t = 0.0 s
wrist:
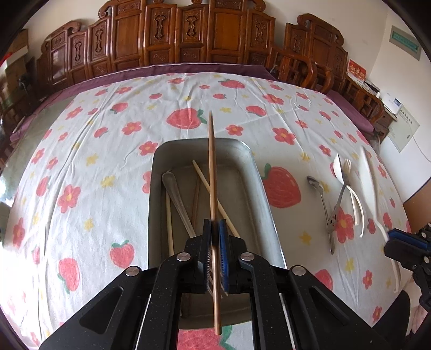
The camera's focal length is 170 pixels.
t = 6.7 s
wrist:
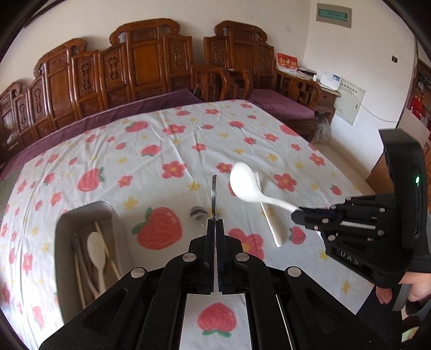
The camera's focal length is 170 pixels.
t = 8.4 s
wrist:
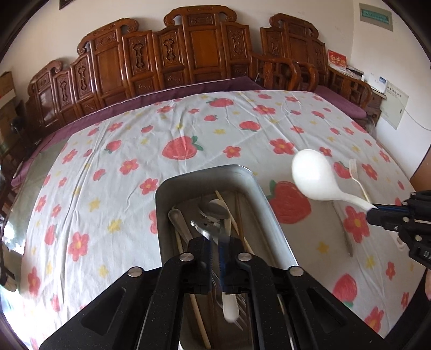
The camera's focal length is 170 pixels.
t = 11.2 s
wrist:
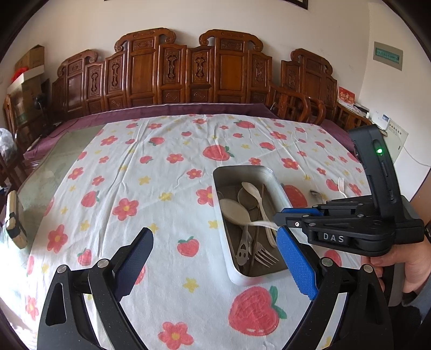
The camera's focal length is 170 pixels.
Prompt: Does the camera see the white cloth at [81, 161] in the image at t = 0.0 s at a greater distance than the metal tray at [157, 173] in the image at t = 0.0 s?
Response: yes

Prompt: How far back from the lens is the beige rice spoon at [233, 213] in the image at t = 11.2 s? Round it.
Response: ~27 centimetres

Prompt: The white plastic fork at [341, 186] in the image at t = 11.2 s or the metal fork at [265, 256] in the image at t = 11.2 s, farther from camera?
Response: the white plastic fork

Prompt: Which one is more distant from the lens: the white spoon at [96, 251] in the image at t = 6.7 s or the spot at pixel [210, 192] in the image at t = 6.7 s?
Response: the spot at pixel [210, 192] in the image at t = 6.7 s

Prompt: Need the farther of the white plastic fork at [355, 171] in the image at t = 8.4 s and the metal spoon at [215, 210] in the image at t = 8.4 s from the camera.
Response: the white plastic fork

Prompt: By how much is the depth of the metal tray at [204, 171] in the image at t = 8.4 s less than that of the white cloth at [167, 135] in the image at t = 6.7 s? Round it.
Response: 23 centimetres

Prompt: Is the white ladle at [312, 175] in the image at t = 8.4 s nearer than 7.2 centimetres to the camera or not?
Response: no

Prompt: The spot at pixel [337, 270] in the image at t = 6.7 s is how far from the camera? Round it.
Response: ~20 centimetres

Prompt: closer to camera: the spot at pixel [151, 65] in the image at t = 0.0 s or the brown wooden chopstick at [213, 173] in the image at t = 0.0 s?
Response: the brown wooden chopstick at [213, 173] in the image at t = 0.0 s

